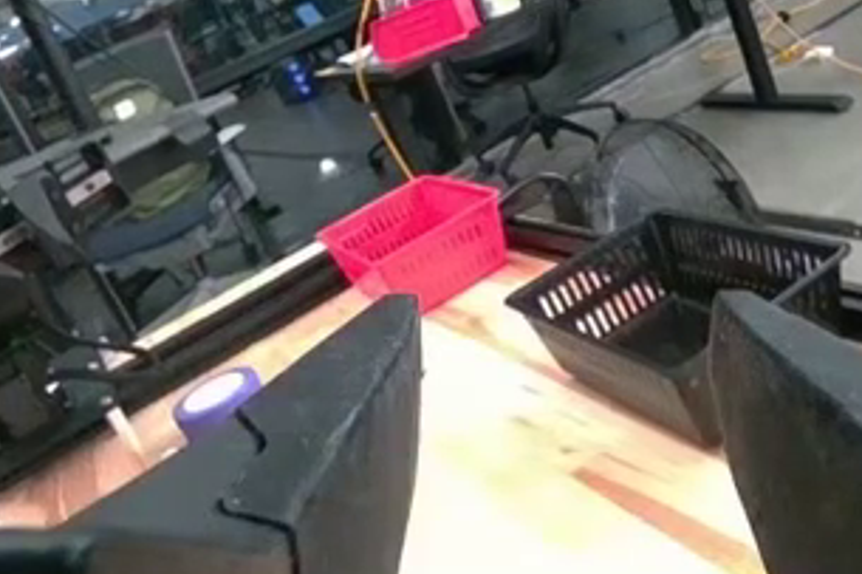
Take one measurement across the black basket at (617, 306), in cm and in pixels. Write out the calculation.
Real size ≈ 12.1 cm
Edge pixels: (593, 390), (761, 230)
Size in pixels = √((761 - 593)² + (390 - 230)²) = 232 px
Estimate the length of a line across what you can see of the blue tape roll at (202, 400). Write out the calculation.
Real size ≈ 6.0 cm
Edge pixels: (178, 425), (255, 373)
Size in pixels = √((255 - 178)² + (425 - 373)²) = 93 px
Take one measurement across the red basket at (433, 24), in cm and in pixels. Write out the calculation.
Real size ≈ 31.3 cm
Edge pixels: (374, 48), (475, 6)
Size in pixels = √((475 - 374)² + (48 - 6)²) = 109 px
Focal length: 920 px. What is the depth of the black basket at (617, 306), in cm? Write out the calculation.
Distance from the camera = focal length × real size / size in pixels = 920 × 12.1 / 232 = 48.0 cm
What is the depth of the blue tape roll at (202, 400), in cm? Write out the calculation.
Distance from the camera = focal length × real size / size in pixels = 920 × 6.0 / 93 = 59.4 cm
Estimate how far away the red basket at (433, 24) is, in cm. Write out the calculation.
Distance from the camera = focal length × real size / size in pixels = 920 × 31.3 / 109 = 264.2 cm
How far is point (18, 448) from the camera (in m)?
0.677
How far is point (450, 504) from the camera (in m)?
0.443
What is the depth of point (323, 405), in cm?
7.5
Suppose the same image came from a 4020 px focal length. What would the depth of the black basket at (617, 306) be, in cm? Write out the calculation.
Distance from the camera = focal length × real size / size in pixels = 4020 × 12.1 / 232 = 209.7 cm
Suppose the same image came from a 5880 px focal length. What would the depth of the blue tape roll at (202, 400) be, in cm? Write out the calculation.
Distance from the camera = focal length × real size / size in pixels = 5880 × 6.0 / 93 = 379.4 cm
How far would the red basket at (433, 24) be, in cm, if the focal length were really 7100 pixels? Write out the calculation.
Distance from the camera = focal length × real size / size in pixels = 7100 × 31.3 / 109 = 2038.8 cm
